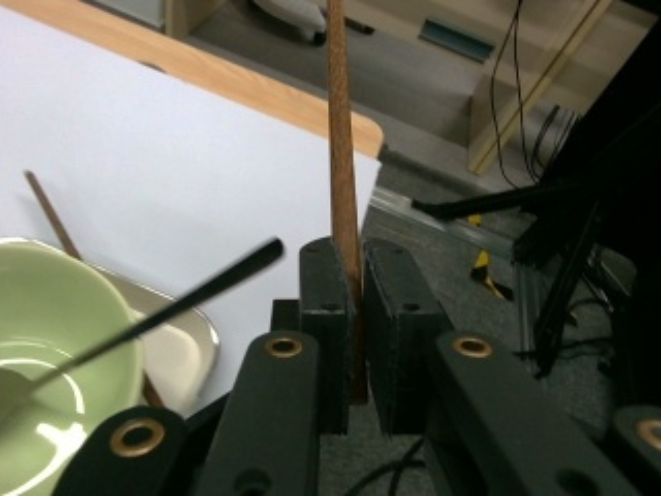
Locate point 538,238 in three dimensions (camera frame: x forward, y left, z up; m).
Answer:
(1.278, -0.580, 0.026)

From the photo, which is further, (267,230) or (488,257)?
(488,257)

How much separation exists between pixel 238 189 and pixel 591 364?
118.7cm

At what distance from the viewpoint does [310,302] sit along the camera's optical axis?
0.263 feet

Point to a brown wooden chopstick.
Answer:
[337,145]

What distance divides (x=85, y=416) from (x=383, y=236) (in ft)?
3.600

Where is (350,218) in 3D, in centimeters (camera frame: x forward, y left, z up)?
(11.4, -0.5, 0.8)

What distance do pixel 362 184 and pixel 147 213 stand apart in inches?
7.06

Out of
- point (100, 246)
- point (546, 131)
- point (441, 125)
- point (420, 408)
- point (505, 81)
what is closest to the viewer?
point (420, 408)

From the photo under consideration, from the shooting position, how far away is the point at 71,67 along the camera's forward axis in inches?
14.94

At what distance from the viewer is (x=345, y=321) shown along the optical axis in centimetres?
7.9

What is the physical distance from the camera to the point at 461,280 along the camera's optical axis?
49.13 inches

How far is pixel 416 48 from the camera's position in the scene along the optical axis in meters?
2.096

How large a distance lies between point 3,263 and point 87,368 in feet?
0.199

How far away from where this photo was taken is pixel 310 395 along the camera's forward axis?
2.39 inches

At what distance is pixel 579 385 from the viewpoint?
1139 millimetres

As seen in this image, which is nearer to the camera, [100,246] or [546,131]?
[100,246]

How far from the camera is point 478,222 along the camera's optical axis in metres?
1.409
